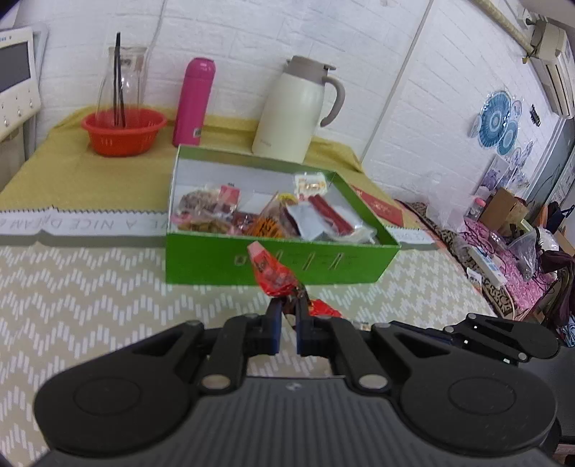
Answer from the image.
**What is the Euclidean distance between the point at (267,94) and the point at (91,266), in millimetres? A rough figure will do.**
552

**From this vantage point, how far off is the point at (139,72), in millimetres? A rough figure will do.**
362

**How far off is the point at (91,266) from whoever took this picture, in millimetres? A rough figure will do.**
219

**Which one is closer up, the point at (265,160) or the point at (196,276)?**
point at (196,276)

**The point at (106,314) — depth, in millimetres? A rough figure will do.**
191

**Distance from the point at (139,72) to the point at (503,125), in millimetres? A rough figure will do.**
1488

